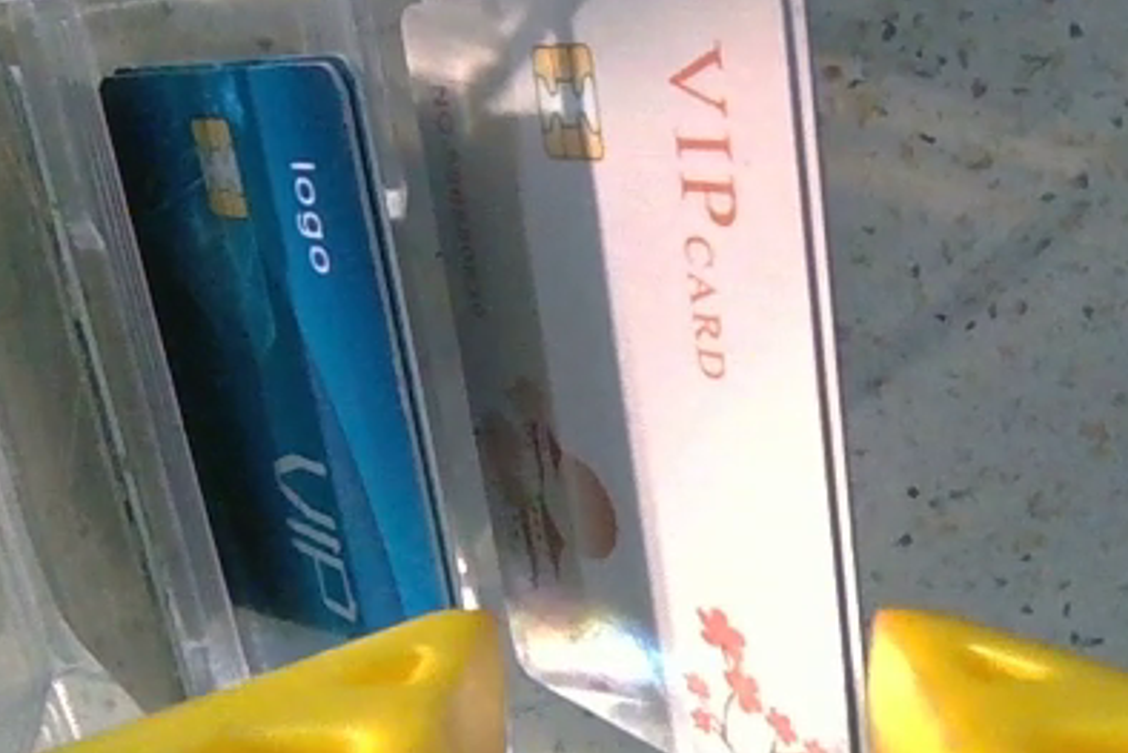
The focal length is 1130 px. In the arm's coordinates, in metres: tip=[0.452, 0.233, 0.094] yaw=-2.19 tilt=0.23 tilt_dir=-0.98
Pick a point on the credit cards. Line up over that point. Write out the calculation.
Credit cards: pixel (608, 296)
Where the gripper would land: (670, 569)
Error right in the picture ≈ -0.005 m
Error up in the picture ≈ 0.026 m
Picture right, in the arm's axes = (cos(yaw), sin(yaw)) = (cos(-2.19), sin(-2.19)) = (-0.580, -0.814)
Picture up, in the arm's axes = (-sin(yaw), cos(yaw)) = (0.814, -0.580)
Move = error right × picture right + error up × picture up = -0.005 × (-0.580, -0.814) + 0.026 × (0.814, -0.580) = (0.024, -0.011) m
New position = tip + move = (0.452, 0.233) + (0.024, -0.011) = (0.476, 0.222) m
Length of the move = √(0.024² + (-0.011)²) = 0.026 m
Already lined up (within 0.02 m)? 0.026 ≥ 0.02, so no
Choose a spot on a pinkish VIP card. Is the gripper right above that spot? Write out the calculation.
Pinkish VIP card: pixel (708, 410)
Where the gripper would land: (670, 569)
Error right in the picture ≈ 0.004 m
Error up in the picture ≈ 0.017 m
Picture right, in the arm's axes = (cos(yaw), sin(yaw)) = (cos(-2.19), sin(-2.19)) = (-0.580, -0.814)
Picture up, in the arm's axes = (-sin(yaw), cos(yaw)) = (0.814, -0.580)
Move = error right × picture right + error up × picture up = 0.004 × (-0.580, -0.814) + 0.017 × (0.814, -0.580) = (0.012, -0.013) m
New position = tip + move = (0.452, 0.233) + (0.012, -0.013) = (0.464, 0.220) m
Length of the move = √(0.012² + (-0.013)²) = 0.018 m
Lined up (within 0.02 m)? 0.018 < 0.02, so yes
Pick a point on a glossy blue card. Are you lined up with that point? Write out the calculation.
Glossy blue card: pixel (293, 353)
Where the gripper would land: (670, 569)
Error right in the picture ≈ -0.039 m
Error up in the picture ≈ 0.017 m
Picture right, in the arm's axes = (cos(yaw), sin(yaw)) = (cos(-2.19), sin(-2.19)) = (-0.580, -0.814)
Picture up, in the arm's axes = (-sin(yaw), cos(yaw)) = (0.814, -0.580)
Move = error right × picture right + error up × picture up = -0.039 × (-0.580, -0.814) + 0.017 × (0.814, -0.580) = (0.036, 0.022) m
New position = tip + move = (0.452, 0.233) + (0.036, 0.022) = (0.488, 0.255) m
Length of the move = √(0.036² + 0.022²) = 0.042 m
Lined up (within 0.02 m)? 0.042 ≥ 0.02, so no
